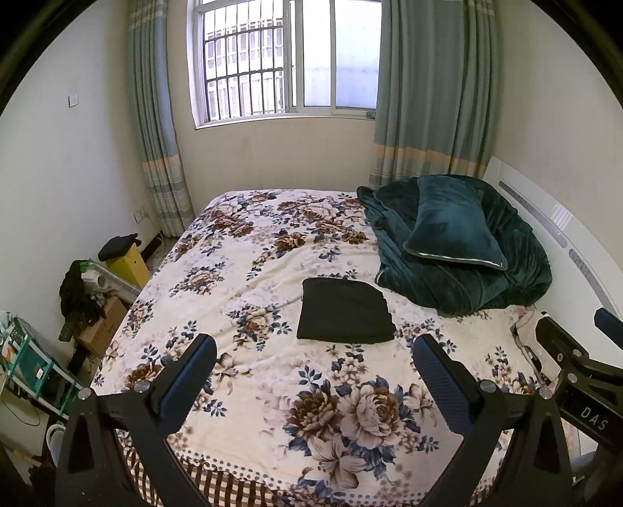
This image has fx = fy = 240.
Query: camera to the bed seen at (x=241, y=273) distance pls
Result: 895 millimetres
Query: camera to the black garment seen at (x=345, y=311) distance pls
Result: 752 millimetres
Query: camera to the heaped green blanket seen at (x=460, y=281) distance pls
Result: 699 millimetres
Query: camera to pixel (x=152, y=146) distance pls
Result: 1320 millimetres
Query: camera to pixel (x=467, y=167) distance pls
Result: 1306 millimetres
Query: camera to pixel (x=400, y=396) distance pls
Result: 550 millimetres
